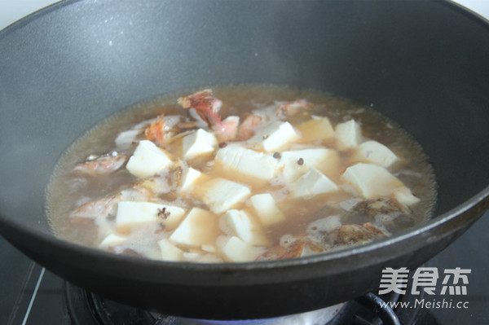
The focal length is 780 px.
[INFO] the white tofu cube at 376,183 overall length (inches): 1.7
